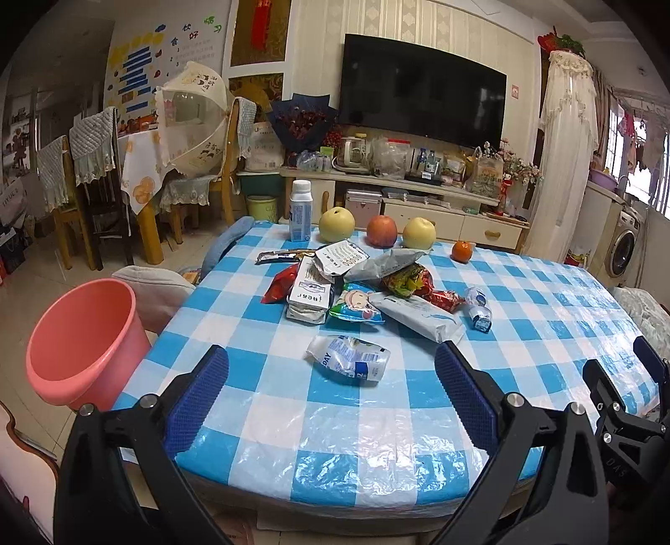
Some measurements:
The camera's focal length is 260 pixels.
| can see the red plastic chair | false |
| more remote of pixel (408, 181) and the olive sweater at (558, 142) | olive sweater not found |
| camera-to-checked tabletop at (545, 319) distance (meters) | 0.38 |
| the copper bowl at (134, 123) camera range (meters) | not in frame |
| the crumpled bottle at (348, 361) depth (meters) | 0.27 |
